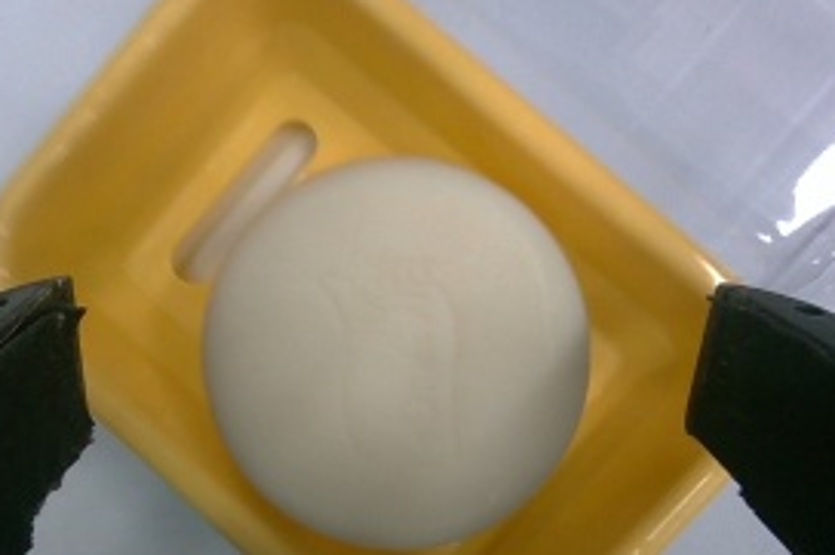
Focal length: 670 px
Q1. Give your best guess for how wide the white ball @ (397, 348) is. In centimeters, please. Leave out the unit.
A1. 6.2

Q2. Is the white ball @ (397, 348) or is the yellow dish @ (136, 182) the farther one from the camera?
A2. yellow dish

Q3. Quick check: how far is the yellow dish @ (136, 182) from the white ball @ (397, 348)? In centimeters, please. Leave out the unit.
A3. 6.8

